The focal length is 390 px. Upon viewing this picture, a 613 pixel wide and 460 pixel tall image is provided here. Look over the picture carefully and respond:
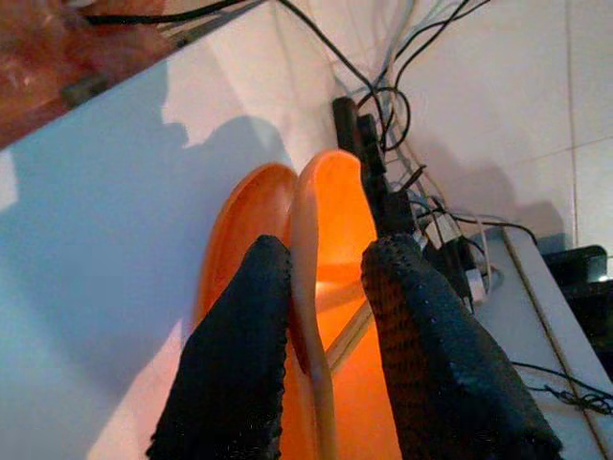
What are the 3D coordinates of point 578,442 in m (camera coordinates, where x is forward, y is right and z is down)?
(0.434, 0.315, 0.246)

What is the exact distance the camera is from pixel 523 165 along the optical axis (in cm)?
67.1

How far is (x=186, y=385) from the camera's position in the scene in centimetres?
6.2

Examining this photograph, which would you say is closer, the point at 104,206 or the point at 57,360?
the point at 57,360

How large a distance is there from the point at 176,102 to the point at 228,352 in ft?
0.539

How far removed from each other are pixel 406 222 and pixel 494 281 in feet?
1.044

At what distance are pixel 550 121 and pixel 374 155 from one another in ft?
1.114

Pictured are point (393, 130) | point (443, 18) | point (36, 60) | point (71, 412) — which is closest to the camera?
point (71, 412)

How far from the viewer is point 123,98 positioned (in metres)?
0.160

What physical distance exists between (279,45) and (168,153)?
262mm

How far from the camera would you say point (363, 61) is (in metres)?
0.597

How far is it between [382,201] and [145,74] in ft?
1.129

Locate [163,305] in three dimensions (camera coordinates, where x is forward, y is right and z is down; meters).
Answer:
(0.147, -0.054, 0.030)

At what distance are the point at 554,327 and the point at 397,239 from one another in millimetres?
579

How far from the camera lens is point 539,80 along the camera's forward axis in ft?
1.934

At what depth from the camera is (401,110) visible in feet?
2.046

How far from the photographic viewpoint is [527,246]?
2.255 feet

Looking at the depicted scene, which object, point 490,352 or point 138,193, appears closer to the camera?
point 490,352

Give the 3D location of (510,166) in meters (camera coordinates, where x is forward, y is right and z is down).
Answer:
(0.674, 0.368, -0.108)

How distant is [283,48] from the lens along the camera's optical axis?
39.8cm

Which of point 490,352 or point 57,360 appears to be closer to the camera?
point 490,352

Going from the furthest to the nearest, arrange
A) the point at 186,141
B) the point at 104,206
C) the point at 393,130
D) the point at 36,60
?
the point at 393,130, the point at 36,60, the point at 186,141, the point at 104,206

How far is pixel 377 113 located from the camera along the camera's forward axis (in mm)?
609
